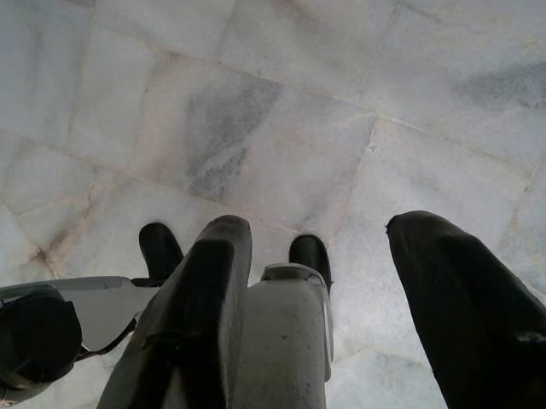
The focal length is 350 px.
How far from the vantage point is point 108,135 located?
67.4 cm

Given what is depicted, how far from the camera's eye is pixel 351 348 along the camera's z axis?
0.613 m

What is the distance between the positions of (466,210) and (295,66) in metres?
0.399

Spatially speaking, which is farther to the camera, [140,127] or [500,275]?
[140,127]

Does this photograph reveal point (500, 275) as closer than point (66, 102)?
Yes

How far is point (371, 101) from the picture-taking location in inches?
23.82

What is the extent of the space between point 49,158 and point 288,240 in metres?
0.516

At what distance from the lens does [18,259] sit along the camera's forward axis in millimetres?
709

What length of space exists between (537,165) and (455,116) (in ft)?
0.526

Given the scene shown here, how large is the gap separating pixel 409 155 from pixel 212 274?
60.0cm

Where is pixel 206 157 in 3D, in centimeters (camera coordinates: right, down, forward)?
(-12.5, -8.3, 64.9)

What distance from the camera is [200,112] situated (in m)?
0.648

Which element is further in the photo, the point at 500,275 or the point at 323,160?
the point at 323,160

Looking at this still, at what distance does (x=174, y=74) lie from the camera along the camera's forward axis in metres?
0.652

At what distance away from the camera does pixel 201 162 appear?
65.1cm

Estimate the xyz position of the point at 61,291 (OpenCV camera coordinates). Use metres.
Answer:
(-0.223, 0.097, 0.358)

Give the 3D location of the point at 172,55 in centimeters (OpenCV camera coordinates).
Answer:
(-19.2, -28.0, 65.1)

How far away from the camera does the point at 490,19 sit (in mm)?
576

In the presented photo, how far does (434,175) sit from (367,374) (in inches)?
14.87

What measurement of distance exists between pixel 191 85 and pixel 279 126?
188mm

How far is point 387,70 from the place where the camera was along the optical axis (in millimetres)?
600
